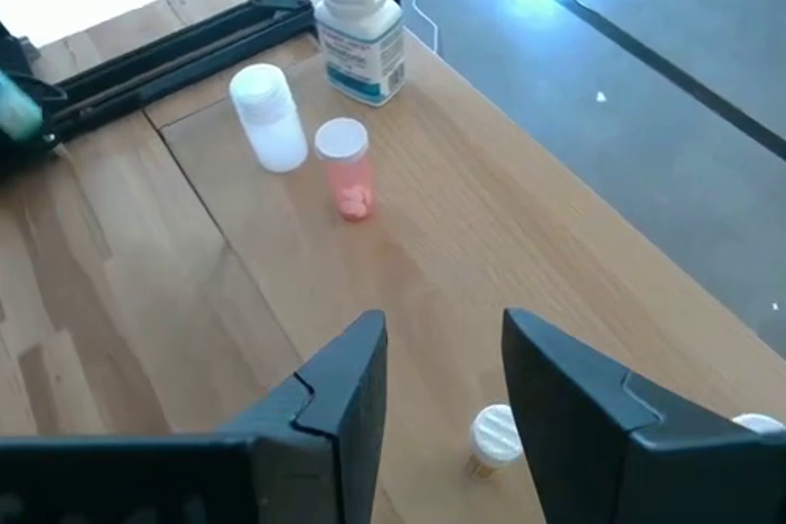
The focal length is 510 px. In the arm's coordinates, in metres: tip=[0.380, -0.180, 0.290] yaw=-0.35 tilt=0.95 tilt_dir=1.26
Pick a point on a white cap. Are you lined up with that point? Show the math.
White cap: at (496, 446)
Where the gripper would land if lowered straight down: (448, 463)
Error right in the image ≈ 0.014 m
Error up in the image ≈ -0.008 m (as if seen from straight overhead; perspective puts the point's pixel above the landing spot)
Image right, in the arm's axes = (cos(yaw), sin(yaw)) = (cos(-0.35), sin(-0.35)) = (0.939, -0.343)
Image up, in the arm's axes = (-sin(yaw), cos(yaw)) = (0.343, 0.939)
Move = error right · image right + error up · image up = 0.014 · (0.939, -0.343) + (-0.008) · (0.343, 0.939) = (0.010, -0.012) m
Target = tip + move = (0.380, -0.180) + (0.010, -0.012) = (0.390, -0.192) m
Distance to move = √(0.010² + (-0.012)²) = 0.016 m
Lined up (within 0.02 m)? 0.016 < 0.02, so yes
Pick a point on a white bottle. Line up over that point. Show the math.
White bottle: at (360, 22)
Where the gripper would land if lowered straight down: (448, 463)
Error right in the image ≈ -0.043 m
Error up in the image ≈ 0.231 m
Image right, in the arm's axes = (cos(yaw), sin(yaw)) = (cos(-0.35), sin(-0.35)) = (0.939, -0.343)
Image up, in the arm's axes = (-sin(yaw), cos(yaw)) = (0.343, 0.939)
Move = error right · image right + error up · image up = -0.043 · (0.939, -0.343) + 0.231 · (0.343, 0.939) = (0.039, 0.232) m
Target = tip + move = (0.380, -0.180) + (0.039, 0.232) = (0.419, 0.052) m
Distance to move = √(0.039² + 0.232²) = 0.235 m
Already lined up (within 0.02 m)? 0.235 ≥ 0.02, so no
